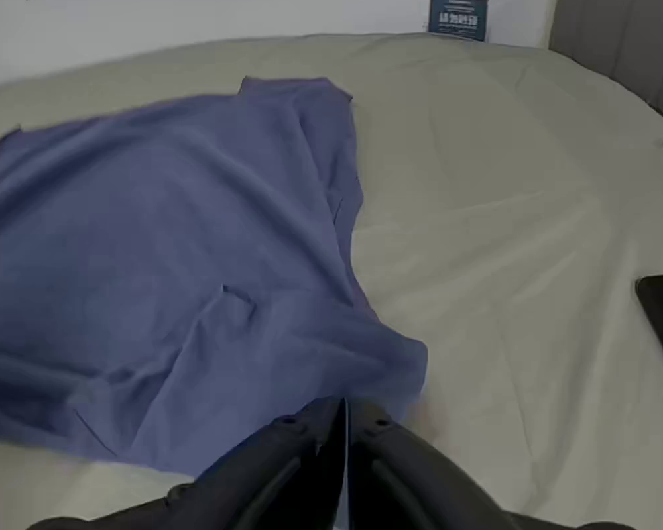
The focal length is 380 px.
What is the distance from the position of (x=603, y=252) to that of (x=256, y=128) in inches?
14.85

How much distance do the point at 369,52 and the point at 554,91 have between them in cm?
38.2

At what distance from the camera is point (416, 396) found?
0.221 m

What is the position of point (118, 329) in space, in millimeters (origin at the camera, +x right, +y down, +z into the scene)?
(-159, 50, 252)

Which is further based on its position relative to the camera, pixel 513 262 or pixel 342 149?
pixel 342 149

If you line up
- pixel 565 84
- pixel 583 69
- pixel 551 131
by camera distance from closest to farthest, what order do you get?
pixel 551 131 → pixel 565 84 → pixel 583 69

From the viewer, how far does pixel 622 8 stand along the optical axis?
51.2 cm

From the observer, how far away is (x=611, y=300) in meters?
0.268

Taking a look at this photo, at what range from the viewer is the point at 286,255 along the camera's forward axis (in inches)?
11.48

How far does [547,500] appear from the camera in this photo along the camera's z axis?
17.5 centimetres

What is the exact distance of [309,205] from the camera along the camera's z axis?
318 mm

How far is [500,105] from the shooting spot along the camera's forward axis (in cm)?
50.1

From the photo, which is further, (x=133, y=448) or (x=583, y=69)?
(x=583, y=69)

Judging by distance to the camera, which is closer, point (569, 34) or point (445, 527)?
point (445, 527)

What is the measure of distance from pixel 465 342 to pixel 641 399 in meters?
0.152

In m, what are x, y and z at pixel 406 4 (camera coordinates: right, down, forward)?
(0.202, -0.708, 0.852)

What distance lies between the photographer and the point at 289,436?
0.087 meters

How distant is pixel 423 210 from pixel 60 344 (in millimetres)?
333

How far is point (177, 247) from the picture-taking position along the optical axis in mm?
299

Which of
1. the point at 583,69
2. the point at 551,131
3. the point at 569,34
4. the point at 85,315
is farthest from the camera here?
the point at 569,34

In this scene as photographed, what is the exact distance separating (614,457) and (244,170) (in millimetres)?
376

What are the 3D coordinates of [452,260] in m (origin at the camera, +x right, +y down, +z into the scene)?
(0.101, -0.003, 0.304)

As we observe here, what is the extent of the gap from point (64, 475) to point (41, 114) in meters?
0.704
